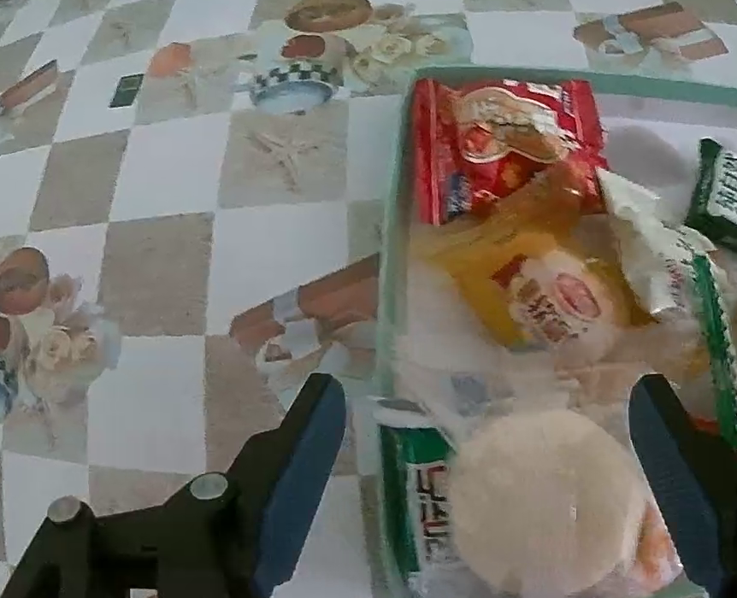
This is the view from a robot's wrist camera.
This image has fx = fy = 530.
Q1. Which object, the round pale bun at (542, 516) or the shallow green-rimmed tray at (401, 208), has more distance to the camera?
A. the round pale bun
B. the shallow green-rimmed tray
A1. B

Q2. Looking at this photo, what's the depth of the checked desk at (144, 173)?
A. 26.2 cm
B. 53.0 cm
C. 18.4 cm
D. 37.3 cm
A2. A

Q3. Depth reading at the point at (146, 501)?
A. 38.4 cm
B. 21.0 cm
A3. B

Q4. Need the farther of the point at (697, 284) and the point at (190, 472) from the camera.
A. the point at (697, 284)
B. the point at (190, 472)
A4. B

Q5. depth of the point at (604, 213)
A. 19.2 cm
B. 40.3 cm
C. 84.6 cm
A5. A

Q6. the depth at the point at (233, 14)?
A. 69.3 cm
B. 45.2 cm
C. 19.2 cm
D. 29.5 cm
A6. D

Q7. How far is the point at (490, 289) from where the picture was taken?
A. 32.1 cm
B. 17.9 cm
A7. B

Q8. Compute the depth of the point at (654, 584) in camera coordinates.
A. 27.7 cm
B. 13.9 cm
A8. B

